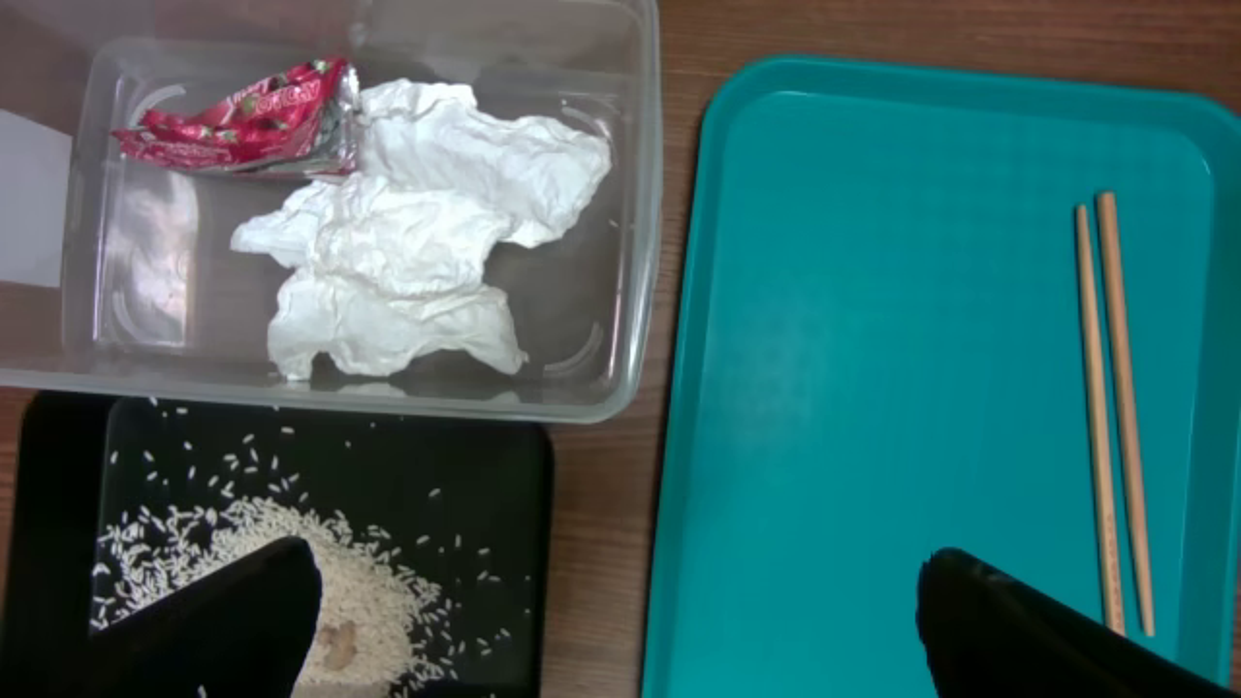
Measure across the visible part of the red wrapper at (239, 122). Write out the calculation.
Real size ≈ 12.7 cm
Endpoints: (115, 130), (349, 115)
Size in the image = √((349 − 115)² + (130 − 115)²) = 234 px
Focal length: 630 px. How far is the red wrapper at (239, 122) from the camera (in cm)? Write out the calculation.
Distance = focal length × real size ÷ size in the image = 630 × 12.7 ÷ 234 = 34.2 cm
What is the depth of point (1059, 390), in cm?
34.7
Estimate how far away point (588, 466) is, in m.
0.350
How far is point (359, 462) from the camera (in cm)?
34.7
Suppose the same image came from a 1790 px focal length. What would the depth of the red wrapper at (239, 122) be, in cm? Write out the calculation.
Distance = focal length × real size ÷ size in the image = 1790 × 12.7 ÷ 234 = 97.1 cm
